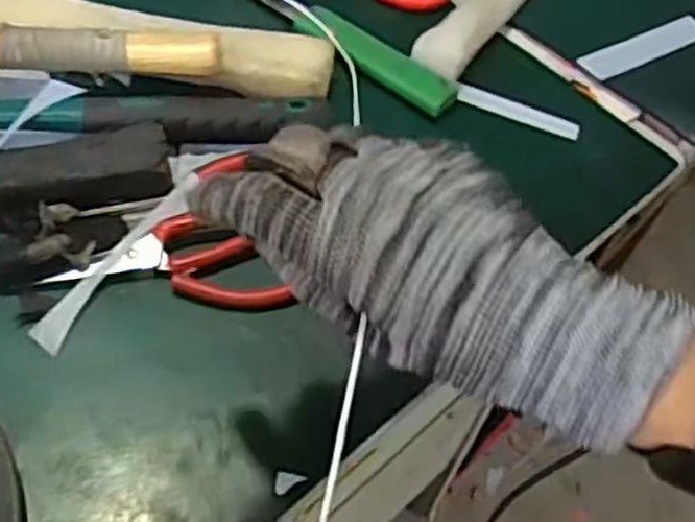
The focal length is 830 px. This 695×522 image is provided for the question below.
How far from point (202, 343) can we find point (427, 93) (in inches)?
8.24

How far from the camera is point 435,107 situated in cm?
50.5

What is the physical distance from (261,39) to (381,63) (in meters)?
0.077

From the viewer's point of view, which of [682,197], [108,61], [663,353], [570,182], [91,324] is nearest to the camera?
[663,353]

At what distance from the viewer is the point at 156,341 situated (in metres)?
0.410

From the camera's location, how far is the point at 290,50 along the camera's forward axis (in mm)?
488

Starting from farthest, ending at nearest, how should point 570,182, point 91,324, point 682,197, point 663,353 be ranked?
point 682,197
point 570,182
point 91,324
point 663,353

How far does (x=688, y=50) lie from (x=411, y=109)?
0.210 metres

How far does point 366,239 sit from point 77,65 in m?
0.274

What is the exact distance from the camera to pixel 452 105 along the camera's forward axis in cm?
51.7

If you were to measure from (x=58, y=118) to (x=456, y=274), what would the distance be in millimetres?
278

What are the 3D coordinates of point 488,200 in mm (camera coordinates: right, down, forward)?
(48, -21, 285)

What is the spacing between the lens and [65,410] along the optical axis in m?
0.386

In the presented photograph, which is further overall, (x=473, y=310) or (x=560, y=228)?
(x=560, y=228)

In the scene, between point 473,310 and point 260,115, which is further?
point 260,115

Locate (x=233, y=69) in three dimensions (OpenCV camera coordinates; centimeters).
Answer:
(-6.8, -11.4, 48.6)

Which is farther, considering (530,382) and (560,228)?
(560,228)

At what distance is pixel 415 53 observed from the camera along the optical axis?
1.735 feet

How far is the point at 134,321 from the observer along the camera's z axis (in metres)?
0.416

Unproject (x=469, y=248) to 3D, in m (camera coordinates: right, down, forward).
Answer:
(0.040, -0.004, 0.273)

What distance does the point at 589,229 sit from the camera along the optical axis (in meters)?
0.509

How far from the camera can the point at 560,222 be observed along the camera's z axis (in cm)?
51.4

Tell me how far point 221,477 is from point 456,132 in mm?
260
